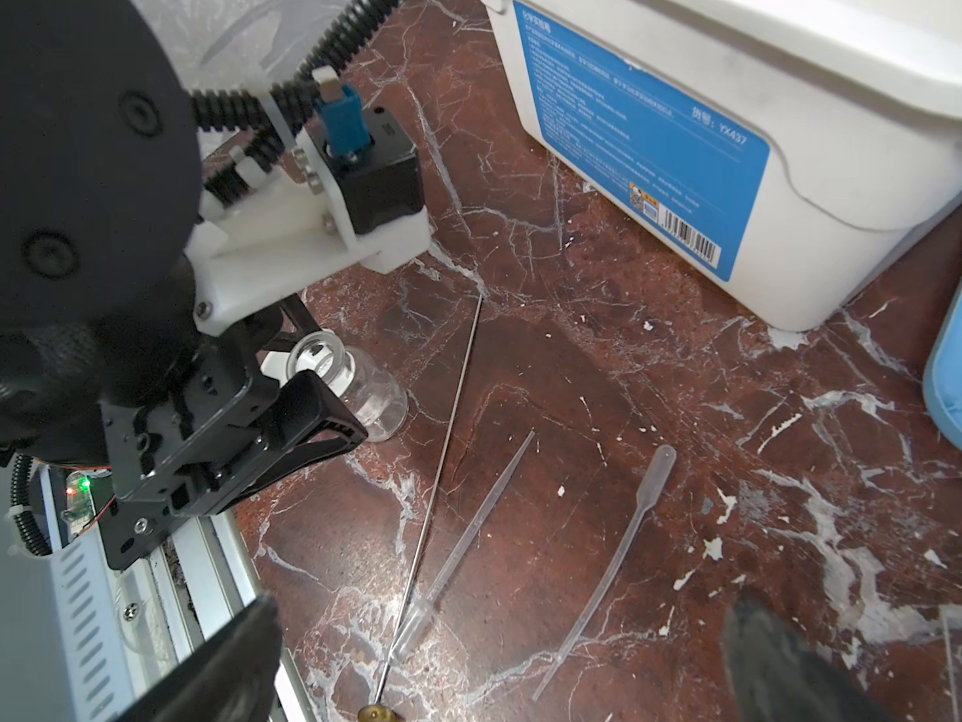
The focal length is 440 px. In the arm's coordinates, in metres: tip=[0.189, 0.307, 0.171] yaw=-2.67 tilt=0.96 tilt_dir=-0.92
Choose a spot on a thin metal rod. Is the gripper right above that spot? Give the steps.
Thin metal rod: pixel (419, 555)
Where the gripper would land: (571, 608)
Gap right in the image ~ -0.088 m
Gap up in the image ~ 0.028 m
Image right, in the arm's axes = (cos(yaw), sin(yaw)) = (cos(-2.67), sin(-2.67)) = (-0.891, -0.454)
Image up, in the arm's axes = (-sin(yaw), cos(yaw)) = (0.454, -0.891)
Move = gap right * image right + gap up * image up = -0.088 * (-0.891, -0.454) + 0.028 * (0.454, -0.891) = (0.091, 0.015) m
New position = tip + move = (0.189, 0.307) + (0.091, 0.015) = (0.280, 0.322) m
Distance to move = sqrt(0.091**2 + 0.015**2) = 0.092 m
Lined up (within 0.02 m)? 0.092 >= 0.02, so no
